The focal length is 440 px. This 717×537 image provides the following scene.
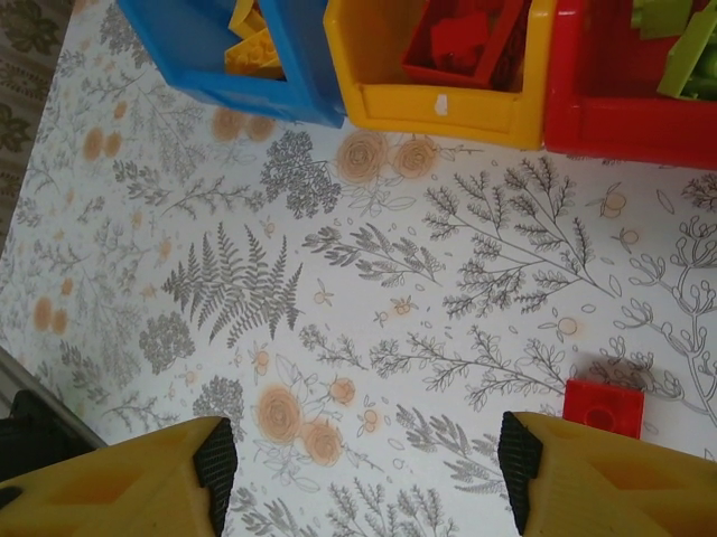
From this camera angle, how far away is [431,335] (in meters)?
0.27

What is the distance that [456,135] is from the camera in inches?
9.57

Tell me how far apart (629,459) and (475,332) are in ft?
0.60

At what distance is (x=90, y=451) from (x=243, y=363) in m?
0.21

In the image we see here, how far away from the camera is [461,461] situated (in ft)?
0.81

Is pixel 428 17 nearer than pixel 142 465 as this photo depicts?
No

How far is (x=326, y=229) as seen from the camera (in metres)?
0.31

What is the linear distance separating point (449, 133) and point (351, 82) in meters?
0.07

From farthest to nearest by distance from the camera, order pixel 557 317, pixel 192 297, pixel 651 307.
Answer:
pixel 192 297, pixel 557 317, pixel 651 307

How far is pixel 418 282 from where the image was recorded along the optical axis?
27.4cm

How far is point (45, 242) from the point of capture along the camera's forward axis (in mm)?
517

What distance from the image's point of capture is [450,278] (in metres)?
0.26

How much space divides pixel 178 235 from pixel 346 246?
7.12 inches

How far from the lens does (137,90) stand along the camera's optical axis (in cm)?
46.0

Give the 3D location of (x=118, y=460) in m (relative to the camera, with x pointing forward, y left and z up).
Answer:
(0.071, 0.040, -0.031)

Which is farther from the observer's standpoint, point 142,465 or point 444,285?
point 444,285

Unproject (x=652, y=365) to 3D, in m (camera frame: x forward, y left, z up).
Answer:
(0.209, -0.140, -0.047)

